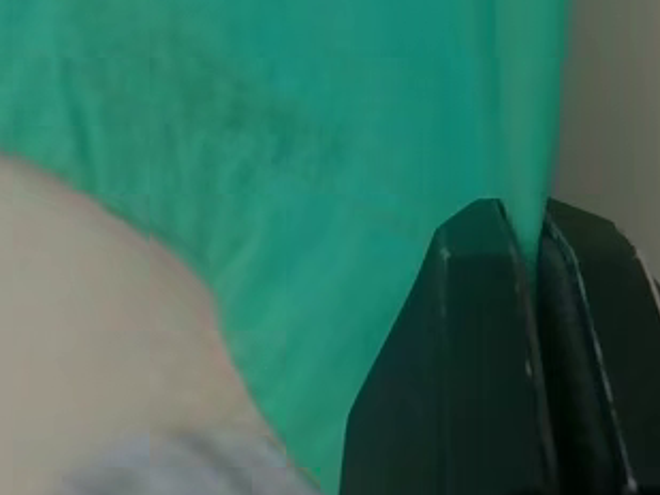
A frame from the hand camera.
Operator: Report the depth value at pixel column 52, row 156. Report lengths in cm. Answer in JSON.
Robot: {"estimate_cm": 19.7}
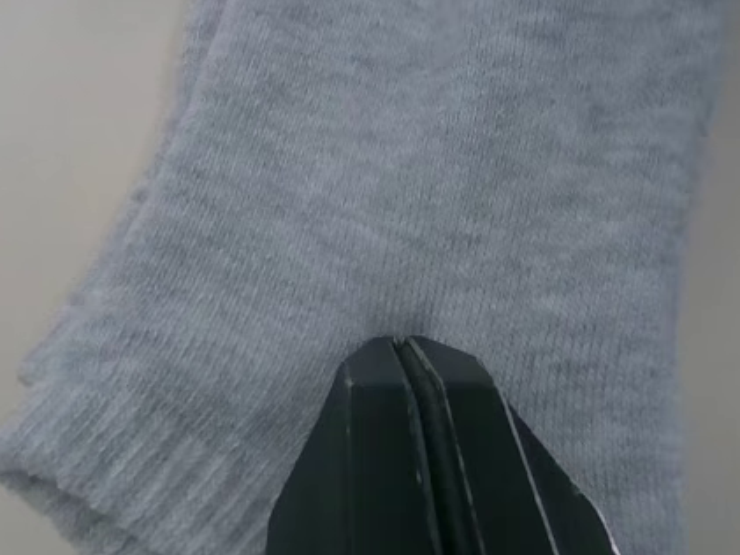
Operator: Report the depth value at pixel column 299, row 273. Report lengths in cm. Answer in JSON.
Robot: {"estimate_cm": 9.7}
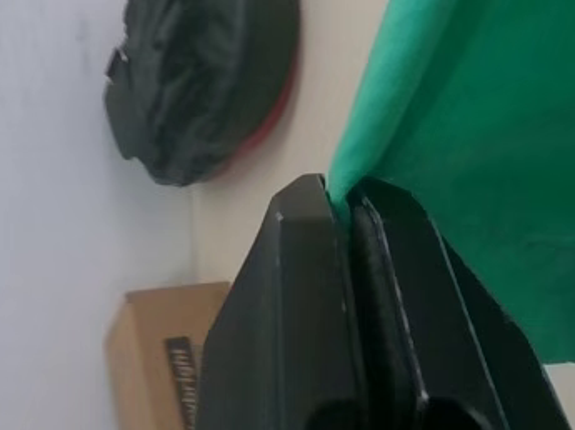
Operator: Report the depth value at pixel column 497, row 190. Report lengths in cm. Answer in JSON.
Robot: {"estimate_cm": 10.7}
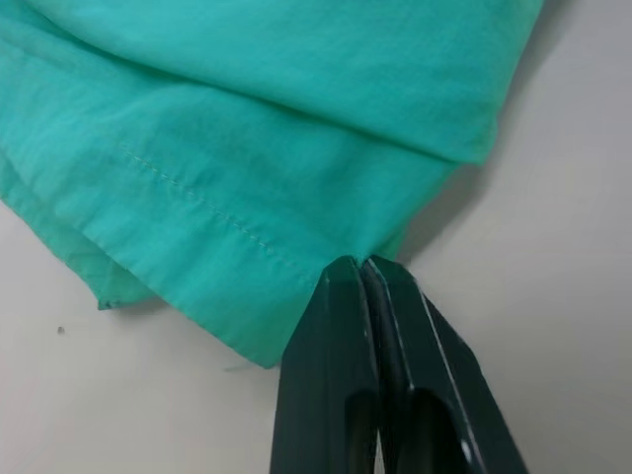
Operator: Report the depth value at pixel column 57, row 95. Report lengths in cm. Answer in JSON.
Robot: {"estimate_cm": 13.0}
